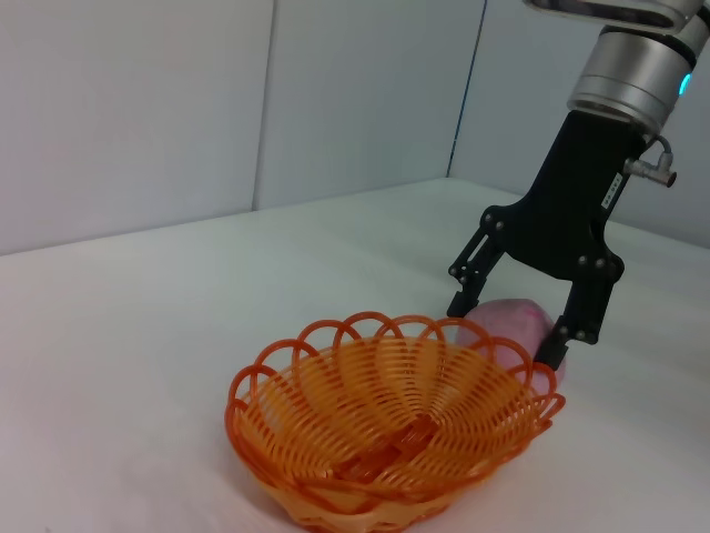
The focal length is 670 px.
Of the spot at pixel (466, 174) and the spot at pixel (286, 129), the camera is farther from the spot at pixel (466, 174).
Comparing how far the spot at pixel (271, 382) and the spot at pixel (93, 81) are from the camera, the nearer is the spot at pixel (271, 382).
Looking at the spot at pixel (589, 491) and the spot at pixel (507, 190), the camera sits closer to the spot at pixel (589, 491).
